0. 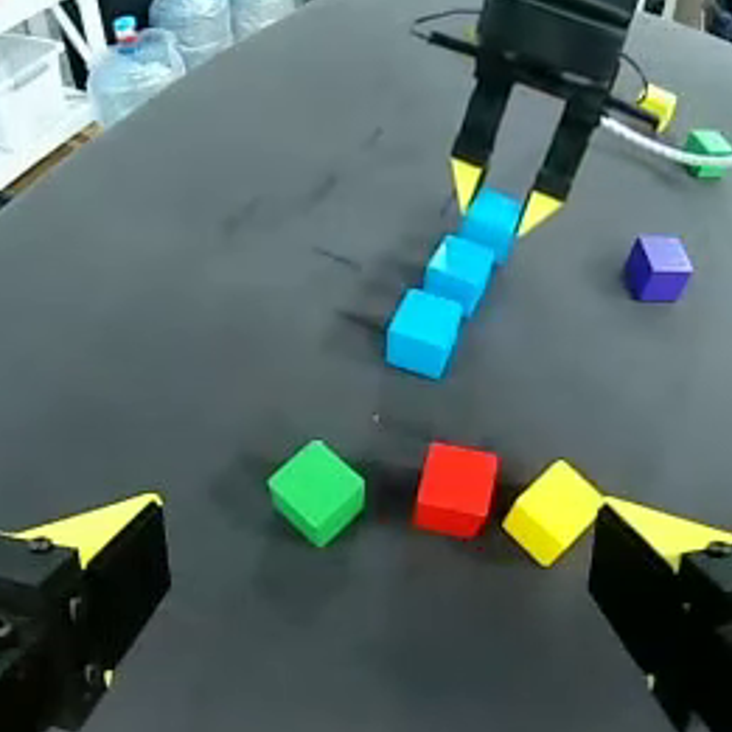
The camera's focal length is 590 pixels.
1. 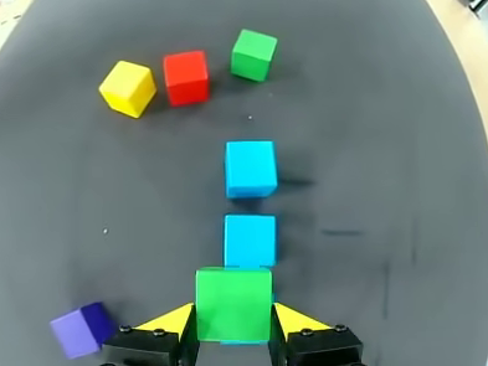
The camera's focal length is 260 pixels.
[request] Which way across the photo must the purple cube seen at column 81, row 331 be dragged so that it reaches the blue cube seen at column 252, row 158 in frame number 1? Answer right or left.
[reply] right
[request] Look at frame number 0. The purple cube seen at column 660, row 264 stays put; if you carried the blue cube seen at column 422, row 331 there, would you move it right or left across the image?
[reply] right
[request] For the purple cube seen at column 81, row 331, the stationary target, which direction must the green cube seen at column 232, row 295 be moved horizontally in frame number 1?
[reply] left
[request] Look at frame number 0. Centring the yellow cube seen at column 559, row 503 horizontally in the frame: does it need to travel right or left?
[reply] left
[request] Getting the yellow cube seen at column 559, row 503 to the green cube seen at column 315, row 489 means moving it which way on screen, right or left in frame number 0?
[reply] left
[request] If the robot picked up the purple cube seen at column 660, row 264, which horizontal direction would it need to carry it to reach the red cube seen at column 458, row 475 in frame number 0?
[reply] left
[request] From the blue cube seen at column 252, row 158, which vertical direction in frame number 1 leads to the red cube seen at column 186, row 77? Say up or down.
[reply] up
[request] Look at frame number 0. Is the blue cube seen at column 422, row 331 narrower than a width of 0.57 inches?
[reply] No.
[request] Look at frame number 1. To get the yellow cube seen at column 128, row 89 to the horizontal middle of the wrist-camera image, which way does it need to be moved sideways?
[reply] right
